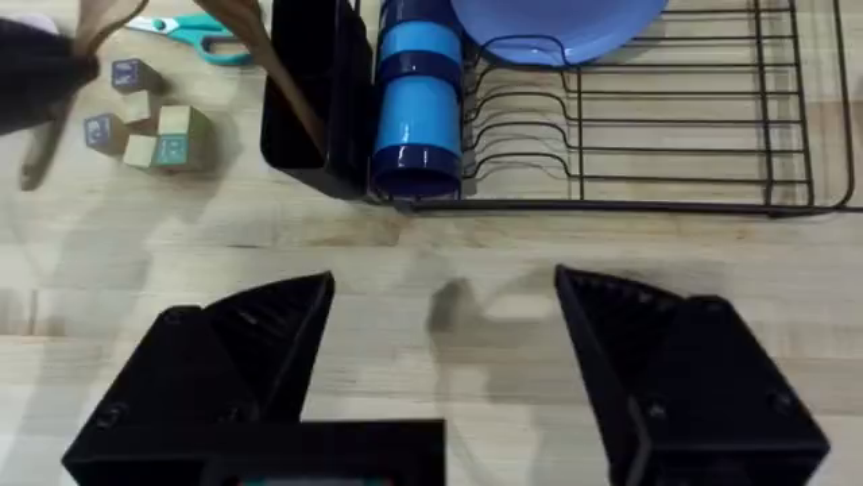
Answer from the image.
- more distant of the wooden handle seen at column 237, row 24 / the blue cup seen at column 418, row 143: The blue cup
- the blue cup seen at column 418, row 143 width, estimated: 2.5 inches
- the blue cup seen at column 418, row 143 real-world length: 4.1 inches
